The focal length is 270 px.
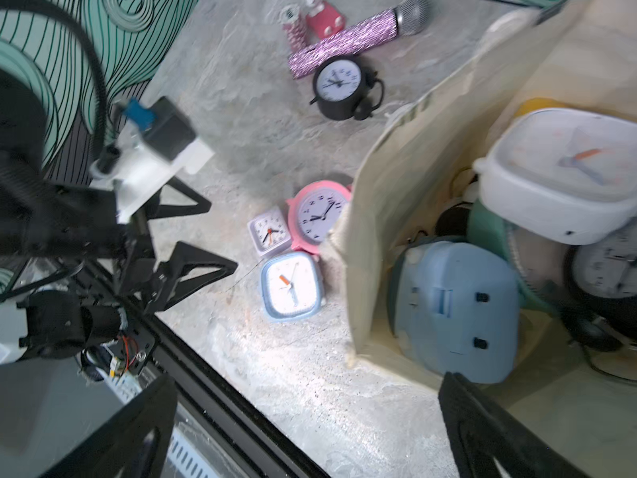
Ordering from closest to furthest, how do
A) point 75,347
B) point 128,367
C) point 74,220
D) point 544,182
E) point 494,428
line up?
point 494,428
point 74,220
point 544,182
point 75,347
point 128,367

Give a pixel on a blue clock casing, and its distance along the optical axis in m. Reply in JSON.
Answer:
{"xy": [452, 306], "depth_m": 0.192}

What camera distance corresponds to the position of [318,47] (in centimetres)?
46.3

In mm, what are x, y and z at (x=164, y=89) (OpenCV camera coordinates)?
(-339, -308, 567)

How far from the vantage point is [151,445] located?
0.082m

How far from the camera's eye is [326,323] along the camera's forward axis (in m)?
0.405

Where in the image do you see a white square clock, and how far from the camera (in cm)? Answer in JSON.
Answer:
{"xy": [577, 174], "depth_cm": 20.9}

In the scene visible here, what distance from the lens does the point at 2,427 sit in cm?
48.3

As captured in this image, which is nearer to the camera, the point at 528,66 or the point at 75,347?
the point at 528,66

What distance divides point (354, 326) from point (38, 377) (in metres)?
0.679

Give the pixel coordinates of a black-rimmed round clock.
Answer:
(626, 265)

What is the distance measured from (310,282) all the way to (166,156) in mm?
254

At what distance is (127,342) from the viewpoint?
454mm

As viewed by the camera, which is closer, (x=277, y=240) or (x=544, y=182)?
(x=544, y=182)

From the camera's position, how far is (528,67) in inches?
8.34

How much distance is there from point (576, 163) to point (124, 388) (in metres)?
0.649

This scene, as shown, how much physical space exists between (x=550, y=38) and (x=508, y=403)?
0.838 feet

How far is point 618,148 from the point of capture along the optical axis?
20.9 centimetres

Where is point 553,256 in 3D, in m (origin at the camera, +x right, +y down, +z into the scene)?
(0.195, 0.013, 0.235)

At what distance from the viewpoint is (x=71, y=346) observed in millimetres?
385
